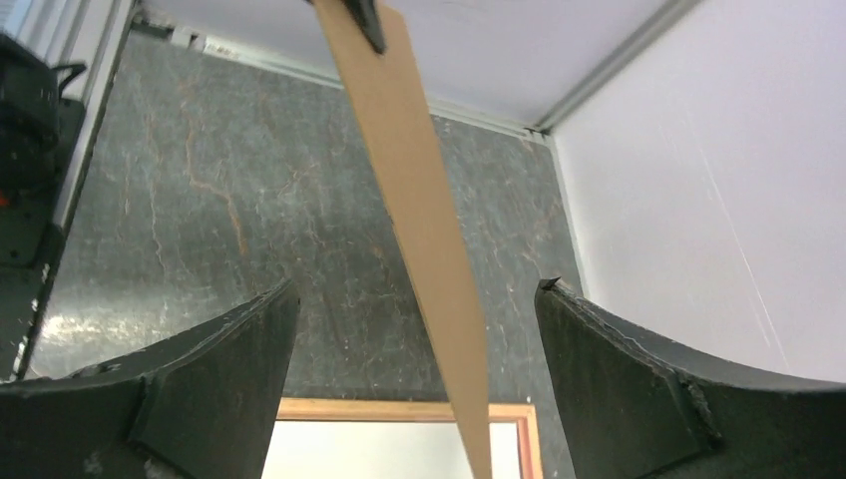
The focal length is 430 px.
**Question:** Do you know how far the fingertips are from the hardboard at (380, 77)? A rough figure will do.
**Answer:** 0.19 metres

